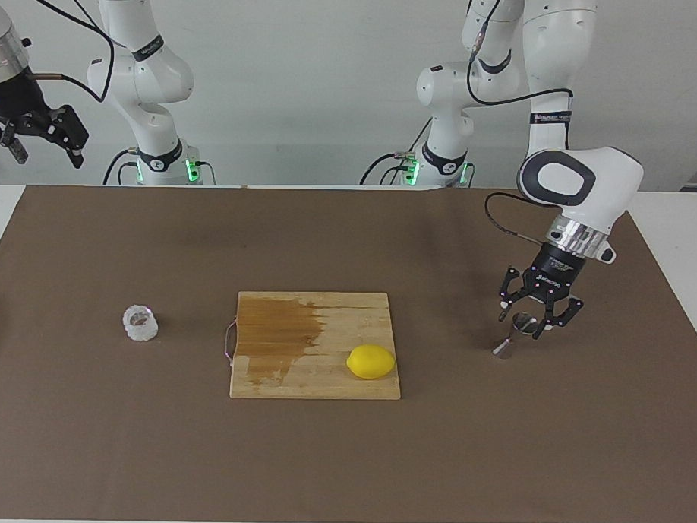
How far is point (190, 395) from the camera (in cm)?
90.3
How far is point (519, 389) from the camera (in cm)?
91.9
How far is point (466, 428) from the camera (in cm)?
87.5
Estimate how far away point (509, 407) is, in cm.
89.7
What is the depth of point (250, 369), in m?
0.921
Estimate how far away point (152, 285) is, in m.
1.058
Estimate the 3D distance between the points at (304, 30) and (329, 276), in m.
0.936
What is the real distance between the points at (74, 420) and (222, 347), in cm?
30.4
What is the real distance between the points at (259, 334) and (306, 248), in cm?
26.8
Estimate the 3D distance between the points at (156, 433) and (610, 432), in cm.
84.7
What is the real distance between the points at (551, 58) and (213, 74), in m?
1.191
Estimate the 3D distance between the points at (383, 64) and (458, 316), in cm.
103.0
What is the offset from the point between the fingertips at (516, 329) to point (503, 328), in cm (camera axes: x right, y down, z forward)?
2.1, 1.1, 10.2
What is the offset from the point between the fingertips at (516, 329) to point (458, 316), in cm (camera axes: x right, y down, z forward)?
-6.7, -1.3, 12.3
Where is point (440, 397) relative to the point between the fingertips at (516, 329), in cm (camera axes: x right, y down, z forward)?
-14.2, 13.3, 1.3
